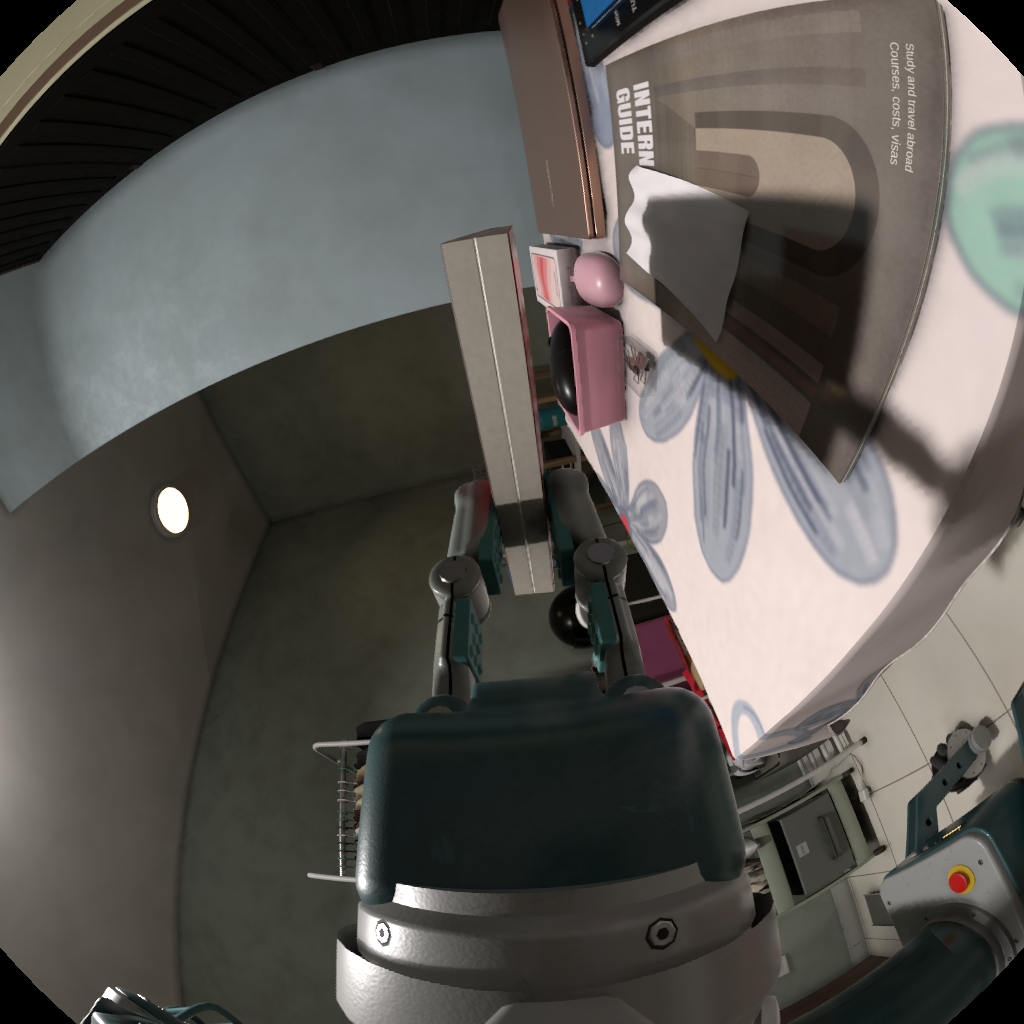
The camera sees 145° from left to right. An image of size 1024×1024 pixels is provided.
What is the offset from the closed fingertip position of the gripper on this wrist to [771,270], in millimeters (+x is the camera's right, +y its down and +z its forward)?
(117, -114, 18)

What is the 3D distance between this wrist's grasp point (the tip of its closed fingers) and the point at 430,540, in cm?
227.4

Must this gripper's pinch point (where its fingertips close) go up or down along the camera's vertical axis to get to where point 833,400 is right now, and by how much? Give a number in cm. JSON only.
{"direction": "up", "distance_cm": 4.9}

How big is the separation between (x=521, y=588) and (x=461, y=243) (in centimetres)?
10.5

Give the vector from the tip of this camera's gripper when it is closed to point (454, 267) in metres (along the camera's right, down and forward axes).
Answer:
(-0.015, -0.051, -0.049)

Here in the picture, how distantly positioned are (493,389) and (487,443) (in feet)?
0.048

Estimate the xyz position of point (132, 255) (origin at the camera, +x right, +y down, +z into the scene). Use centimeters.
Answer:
(-76.9, -52.0, 43.7)

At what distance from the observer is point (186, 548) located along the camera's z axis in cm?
178.0

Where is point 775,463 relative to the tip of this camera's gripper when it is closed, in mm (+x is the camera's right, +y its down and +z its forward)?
(141, -28, 69)

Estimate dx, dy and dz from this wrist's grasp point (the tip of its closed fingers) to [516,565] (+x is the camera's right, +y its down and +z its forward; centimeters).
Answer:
(-0.2, 1.5, 0.8)

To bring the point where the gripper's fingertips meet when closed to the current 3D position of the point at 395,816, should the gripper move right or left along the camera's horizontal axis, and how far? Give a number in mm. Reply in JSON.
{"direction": "left", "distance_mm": 20}

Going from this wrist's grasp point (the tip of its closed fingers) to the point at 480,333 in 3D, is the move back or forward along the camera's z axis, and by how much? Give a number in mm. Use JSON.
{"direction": "back", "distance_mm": 40}

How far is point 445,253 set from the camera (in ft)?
0.225

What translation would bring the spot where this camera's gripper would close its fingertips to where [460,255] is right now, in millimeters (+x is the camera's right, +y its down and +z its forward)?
(-14, -53, -51)

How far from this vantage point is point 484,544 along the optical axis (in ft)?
0.338

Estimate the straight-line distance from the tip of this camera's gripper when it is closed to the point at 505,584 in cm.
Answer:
191.1

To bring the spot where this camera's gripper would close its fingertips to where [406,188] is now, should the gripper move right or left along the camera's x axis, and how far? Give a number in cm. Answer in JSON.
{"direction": "left", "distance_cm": 18.4}

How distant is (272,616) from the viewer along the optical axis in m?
2.039

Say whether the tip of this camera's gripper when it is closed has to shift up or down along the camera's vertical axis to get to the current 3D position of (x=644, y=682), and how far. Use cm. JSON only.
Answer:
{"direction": "down", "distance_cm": 3.0}
